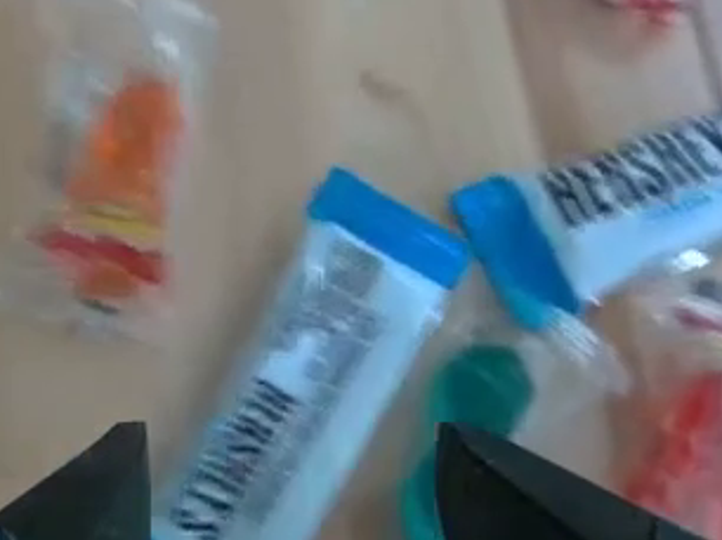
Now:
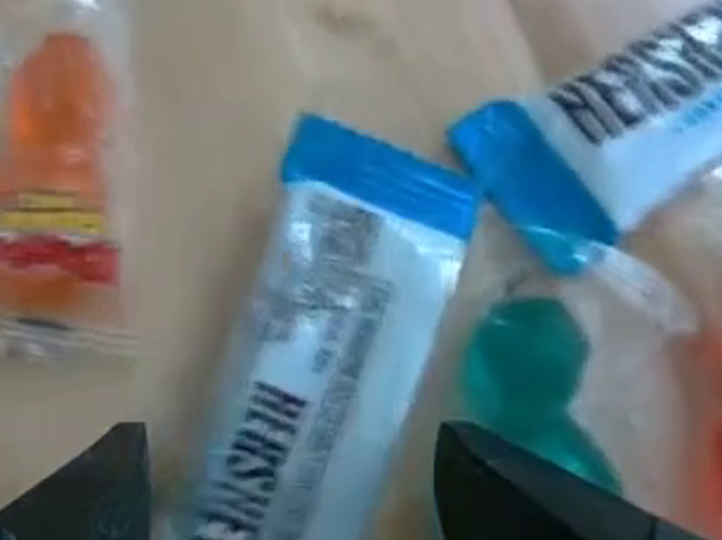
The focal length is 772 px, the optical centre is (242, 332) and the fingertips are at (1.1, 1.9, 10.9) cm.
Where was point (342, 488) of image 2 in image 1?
[315, 472]
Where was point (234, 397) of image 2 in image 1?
[239, 387]
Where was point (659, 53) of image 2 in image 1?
[641, 155]
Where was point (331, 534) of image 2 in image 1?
[301, 506]
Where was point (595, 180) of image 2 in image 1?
[566, 256]
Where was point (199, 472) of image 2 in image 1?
[201, 441]
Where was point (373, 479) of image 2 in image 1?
[340, 469]
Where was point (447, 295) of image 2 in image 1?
[426, 333]
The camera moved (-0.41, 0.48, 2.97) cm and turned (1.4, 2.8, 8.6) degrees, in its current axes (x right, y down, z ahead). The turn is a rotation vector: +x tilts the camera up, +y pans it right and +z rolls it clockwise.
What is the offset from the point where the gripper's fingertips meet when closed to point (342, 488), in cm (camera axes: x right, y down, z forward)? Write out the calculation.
Match in image 1: (315, 472)
Lens distortion: small
Without the rotation = (315, 472) rotated by (-1.4, -2.8, -8.6) degrees = (299, 481)
Disparity in x = 299 - 342 = -43 px
Pixels from centre = 299 - 242 = 57 px
Depth = (focal length * move right - pixels from centre * move ahead) / disparity = (772 * (-0.41) - 57 * 2.97) / (-43) = (-316.52 - 169.29) / (-43) = -485.81 / (-43) = 11.3 cm
Right of the camera = (x - centre x) * depth / focal length = (342 - 242) * 11.3 / 772 = 1.5 cm
Down from the camera = (y - centre y) * depth / focal length = (488 - 332) * 11.3 / 772 = 2.3 cm
Offset = (right, down, depth) - fingertips = (1.5, 2.3, 11.3) - (1.1, 1.9, 10.9) = (0.4, 0.4, 0.4) cm
Between the fingers? yes
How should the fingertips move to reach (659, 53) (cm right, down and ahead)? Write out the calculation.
Match in image 1: (641, 155)
Lens distortion: small
Without the rotation = (641, 155) rotated by (-1.4, -2.8, -8.6) degrees = (564, 125)
Disparity in x = 564 - 659 = -95 px
Pixels from centre = 564 - 242 = 322 px
Depth = (focal length * move right - pixels from centre * move ahead) / disparity = (772 * (-0.41) - 322 * 2.97) / (-95) = (-316.52 - 956.34) / (-95) = -1272.86 / (-95) = 13.4 cm
Right of the camera = (x - centre x) * depth / focal length = (659 - 242) * 13.4 / 772 = 7.2 cm
Down from the camera = (y - centre y) * depth / focal length = (53 - 332) * 13.4 / 772 = -4.8 cm
Offset = (right, down, depth) - fingertips = (7.2, -4.8, 13.4) - (1.1, 1.9, 10.9) = (6.1, -6.7, 2.5) cm
Between the fingers? no
